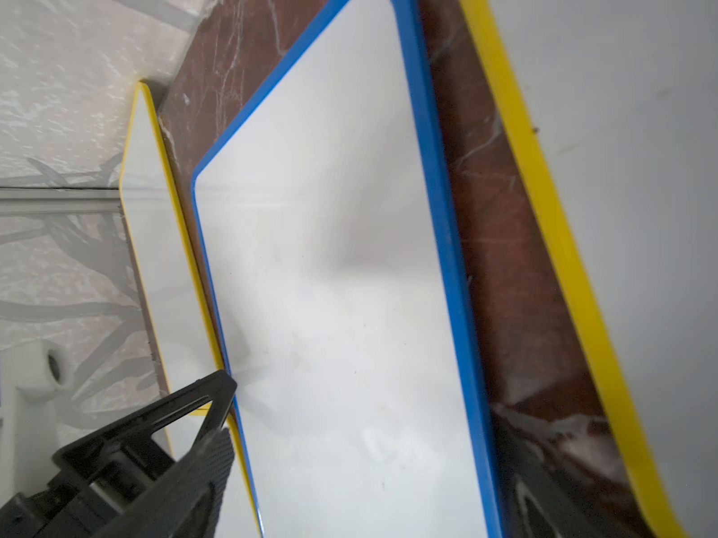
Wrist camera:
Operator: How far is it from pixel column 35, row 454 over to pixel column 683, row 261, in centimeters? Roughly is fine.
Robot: They're about 28 centimeters apart.
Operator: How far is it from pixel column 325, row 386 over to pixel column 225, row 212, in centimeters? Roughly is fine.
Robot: They're about 13 centimeters apart.
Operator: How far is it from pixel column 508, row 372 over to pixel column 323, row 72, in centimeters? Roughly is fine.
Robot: They're about 12 centimeters apart.
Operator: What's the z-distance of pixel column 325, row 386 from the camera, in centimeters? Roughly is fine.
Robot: Somewhere near 16 centimeters.
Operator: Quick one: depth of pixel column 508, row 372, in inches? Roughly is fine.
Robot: Its depth is about 4 inches.
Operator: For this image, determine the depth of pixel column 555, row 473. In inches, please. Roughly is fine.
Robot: Pixel column 555, row 473 sits about 3 inches away.
